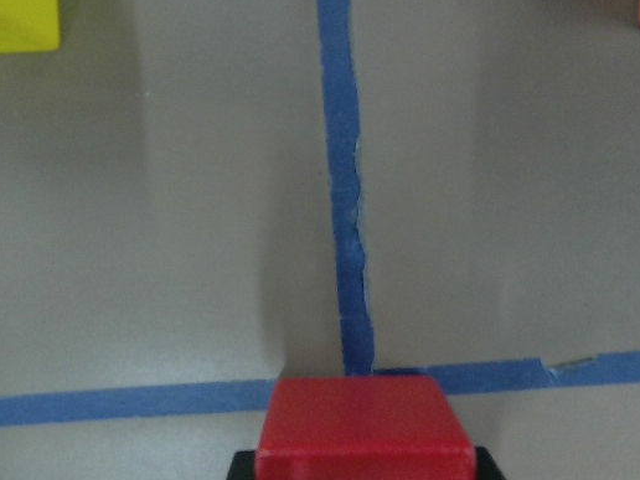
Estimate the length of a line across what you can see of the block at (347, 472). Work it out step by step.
Real size ~ 4.8 cm
Edges: (254, 472), (475, 472)
Apparent size = 475 - 254 = 221 px
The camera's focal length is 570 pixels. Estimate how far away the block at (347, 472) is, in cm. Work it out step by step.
Distance from the camera = focal length * real size / apparent size = 570 * 4.8 / 221 = 12.4 cm
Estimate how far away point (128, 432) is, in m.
0.18
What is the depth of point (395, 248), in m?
0.17
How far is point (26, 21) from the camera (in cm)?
14.5
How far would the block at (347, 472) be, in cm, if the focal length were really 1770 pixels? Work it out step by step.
Distance from the camera = focal length * real size / apparent size = 1770 * 4.8 / 221 = 38.4 cm
